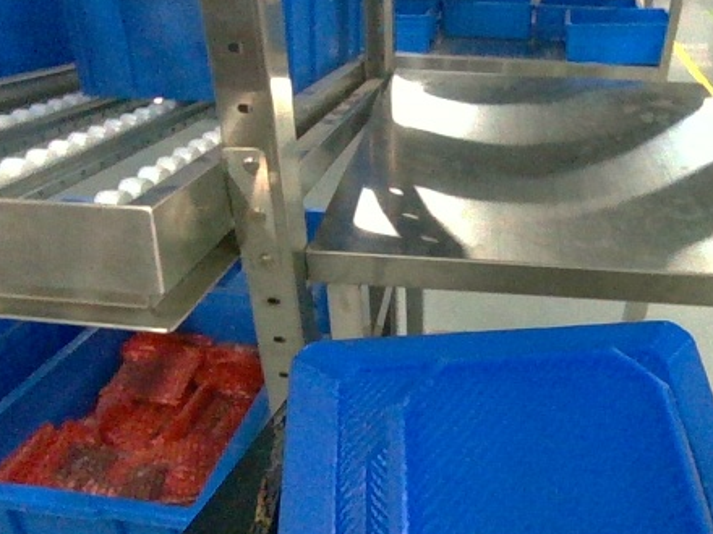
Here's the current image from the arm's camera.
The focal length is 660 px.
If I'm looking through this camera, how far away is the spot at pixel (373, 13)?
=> 1108 mm
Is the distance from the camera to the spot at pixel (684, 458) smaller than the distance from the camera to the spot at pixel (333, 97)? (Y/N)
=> Y
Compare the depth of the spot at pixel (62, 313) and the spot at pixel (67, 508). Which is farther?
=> The spot at pixel (67, 508)
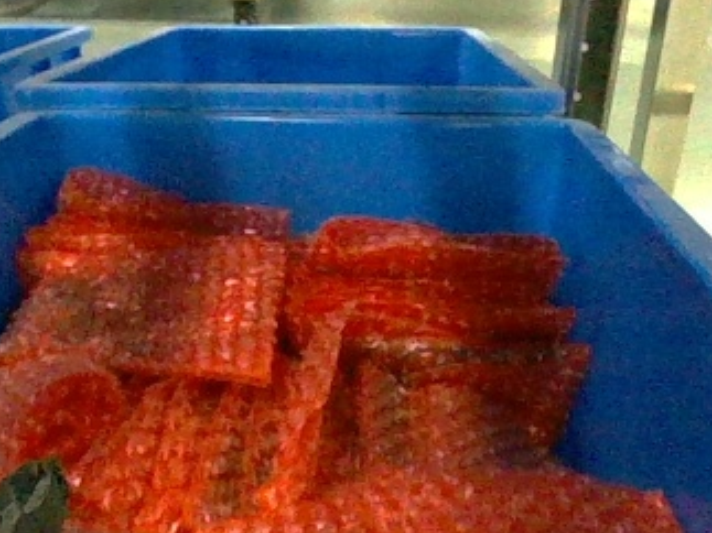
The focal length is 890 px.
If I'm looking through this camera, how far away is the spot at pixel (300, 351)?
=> 442 mm
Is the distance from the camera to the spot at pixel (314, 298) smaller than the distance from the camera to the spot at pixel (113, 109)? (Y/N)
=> Y
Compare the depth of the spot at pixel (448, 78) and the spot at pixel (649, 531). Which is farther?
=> The spot at pixel (448, 78)
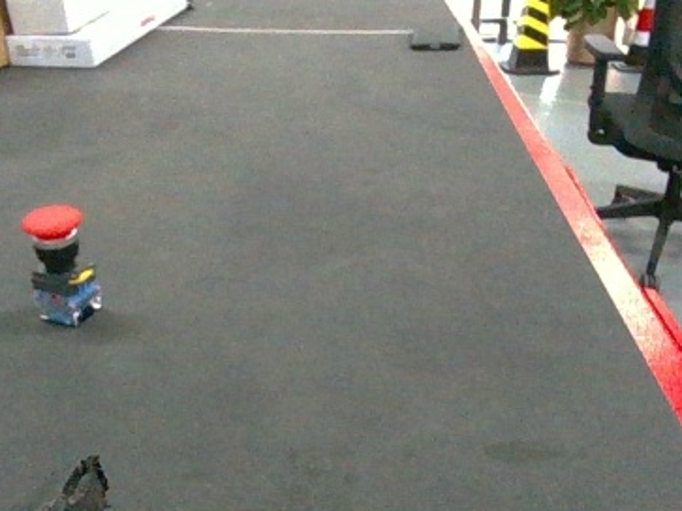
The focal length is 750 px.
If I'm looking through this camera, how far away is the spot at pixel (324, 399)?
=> 461 mm
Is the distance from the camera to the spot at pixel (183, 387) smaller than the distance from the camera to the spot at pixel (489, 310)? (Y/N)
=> Y
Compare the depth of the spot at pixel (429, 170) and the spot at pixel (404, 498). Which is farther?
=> The spot at pixel (429, 170)
